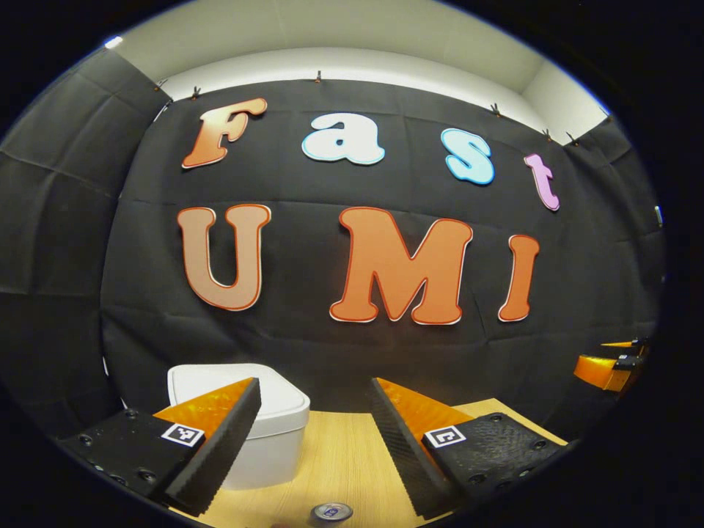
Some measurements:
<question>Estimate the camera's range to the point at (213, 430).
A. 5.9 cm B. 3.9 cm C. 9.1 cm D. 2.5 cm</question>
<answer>A.</answer>
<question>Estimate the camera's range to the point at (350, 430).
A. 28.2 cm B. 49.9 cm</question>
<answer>B.</answer>
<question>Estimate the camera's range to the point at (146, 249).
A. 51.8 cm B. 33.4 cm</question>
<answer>A.</answer>
